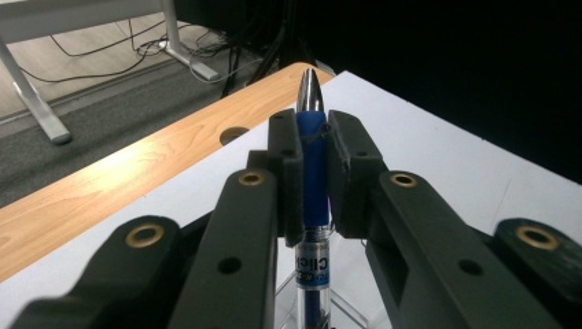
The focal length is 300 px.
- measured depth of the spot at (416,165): 0.39 metres
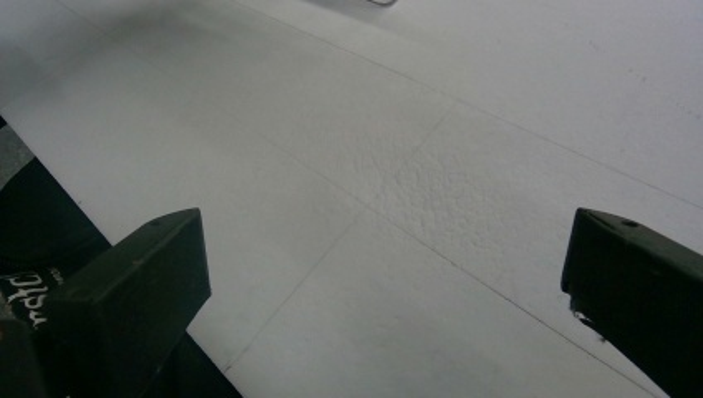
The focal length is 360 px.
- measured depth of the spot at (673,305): 0.06 metres
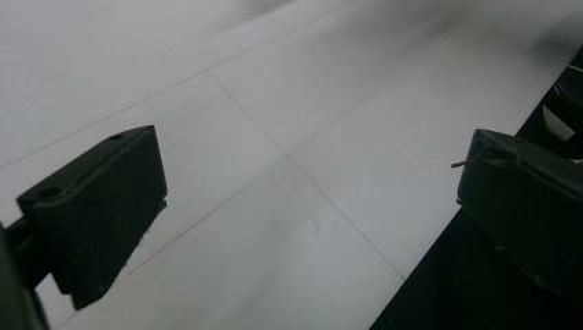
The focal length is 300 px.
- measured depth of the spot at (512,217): 0.07 metres
